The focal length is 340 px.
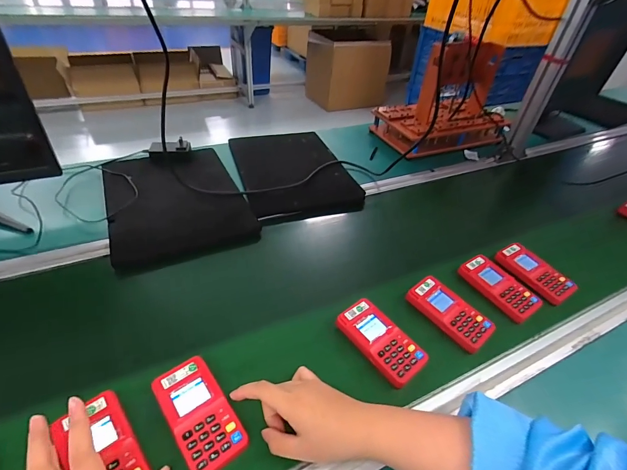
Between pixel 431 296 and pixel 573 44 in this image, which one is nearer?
pixel 431 296

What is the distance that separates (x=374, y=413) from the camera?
35.9cm

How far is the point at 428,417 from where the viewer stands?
360 millimetres

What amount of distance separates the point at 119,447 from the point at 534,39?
266.9 cm

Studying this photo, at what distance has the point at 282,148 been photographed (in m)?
0.89

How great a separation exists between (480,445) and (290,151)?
0.73 metres

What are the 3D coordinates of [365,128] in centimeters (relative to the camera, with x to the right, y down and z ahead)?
(15.9, -32.5, 102.8)

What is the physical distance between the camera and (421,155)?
897mm

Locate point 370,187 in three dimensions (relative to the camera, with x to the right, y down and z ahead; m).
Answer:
(0.129, -0.109, 0.772)

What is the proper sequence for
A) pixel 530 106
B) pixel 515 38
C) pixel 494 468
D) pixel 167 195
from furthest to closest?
pixel 515 38 > pixel 530 106 > pixel 167 195 > pixel 494 468

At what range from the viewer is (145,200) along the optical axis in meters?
0.64

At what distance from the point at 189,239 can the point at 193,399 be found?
14.01 inches

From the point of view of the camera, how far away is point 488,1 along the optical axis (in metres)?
1.85

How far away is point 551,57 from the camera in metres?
0.82

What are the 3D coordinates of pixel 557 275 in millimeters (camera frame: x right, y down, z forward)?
(417, 70, 579)

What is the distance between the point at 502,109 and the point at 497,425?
113.1cm

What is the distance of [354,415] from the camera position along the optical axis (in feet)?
1.16

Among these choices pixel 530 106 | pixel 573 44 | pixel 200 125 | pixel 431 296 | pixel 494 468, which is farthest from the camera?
pixel 200 125

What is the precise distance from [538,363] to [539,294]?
0.456 feet

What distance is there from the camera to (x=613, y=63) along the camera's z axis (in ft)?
3.83

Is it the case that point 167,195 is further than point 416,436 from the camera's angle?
Yes

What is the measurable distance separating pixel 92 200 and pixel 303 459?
0.60m

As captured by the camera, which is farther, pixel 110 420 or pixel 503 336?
pixel 503 336
